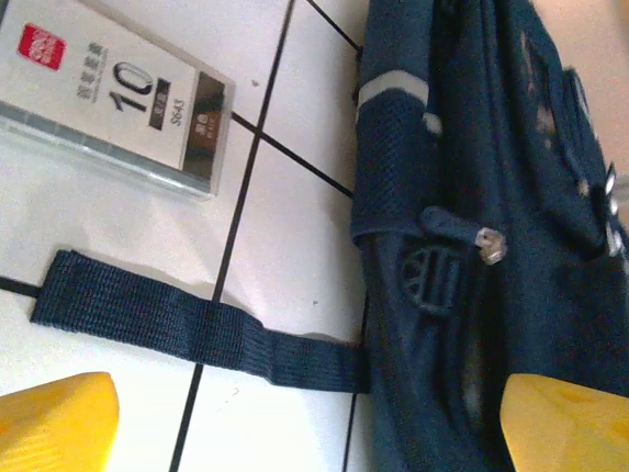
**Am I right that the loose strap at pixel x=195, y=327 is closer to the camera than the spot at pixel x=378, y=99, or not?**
Yep.

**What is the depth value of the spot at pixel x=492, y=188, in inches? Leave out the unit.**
8.8

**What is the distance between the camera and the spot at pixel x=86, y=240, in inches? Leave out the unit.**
5.8

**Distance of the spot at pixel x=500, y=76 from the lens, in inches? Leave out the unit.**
10.1

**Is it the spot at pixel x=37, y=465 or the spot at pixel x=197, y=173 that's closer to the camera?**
spot at pixel x=37, y=465

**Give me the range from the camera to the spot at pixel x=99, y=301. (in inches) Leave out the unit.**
5.7

